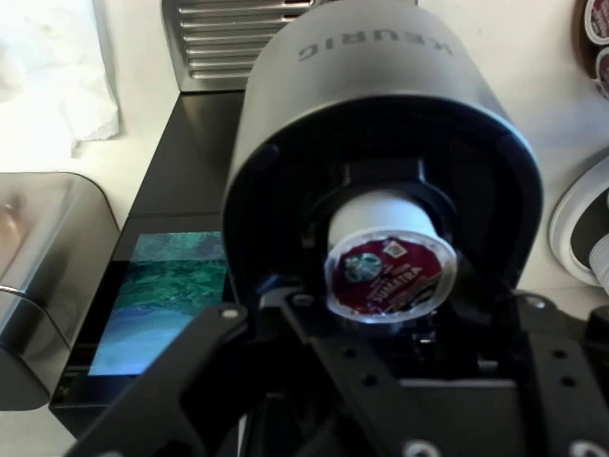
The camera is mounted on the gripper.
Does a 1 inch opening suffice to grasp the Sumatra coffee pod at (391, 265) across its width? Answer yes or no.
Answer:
No
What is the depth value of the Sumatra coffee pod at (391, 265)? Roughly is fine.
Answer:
About 15 centimeters
